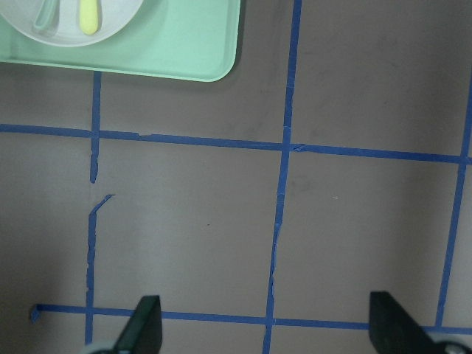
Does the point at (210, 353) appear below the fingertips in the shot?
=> yes
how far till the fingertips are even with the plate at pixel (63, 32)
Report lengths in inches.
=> 11.0 inches
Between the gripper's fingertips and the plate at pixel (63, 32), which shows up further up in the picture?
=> the plate at pixel (63, 32)
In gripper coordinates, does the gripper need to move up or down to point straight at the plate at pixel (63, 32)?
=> up
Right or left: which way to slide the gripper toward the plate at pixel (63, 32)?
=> left
